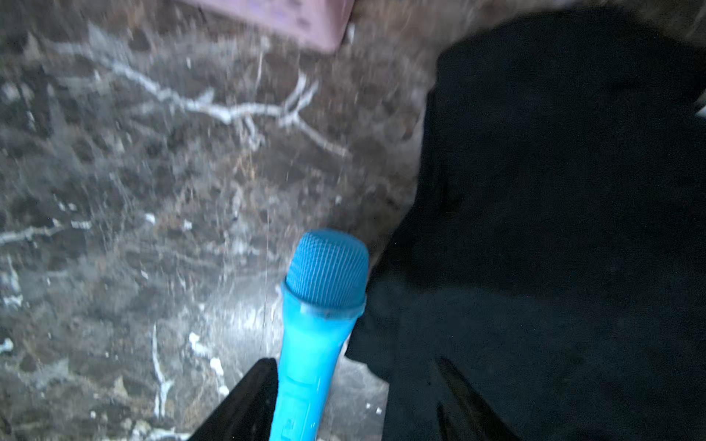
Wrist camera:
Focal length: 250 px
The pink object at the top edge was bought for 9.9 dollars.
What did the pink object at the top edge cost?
9.9 dollars
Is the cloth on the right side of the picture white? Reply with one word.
Black
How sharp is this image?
It is a bit soft and blurry, especially toward the top.
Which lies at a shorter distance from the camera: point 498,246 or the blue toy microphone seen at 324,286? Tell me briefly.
The blue toy microphone seen at 324,286 is closer.
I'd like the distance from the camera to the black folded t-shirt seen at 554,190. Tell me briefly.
Its depth is about 5.4 inches.
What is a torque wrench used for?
It tightens bolts or nuts to a set torque.
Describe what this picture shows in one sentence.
A blue toy microphone lies beside a dark piece of cloth on a brown-grey marbled surface, with part of a pink object at the top and dark gripper fingers at the bottom.
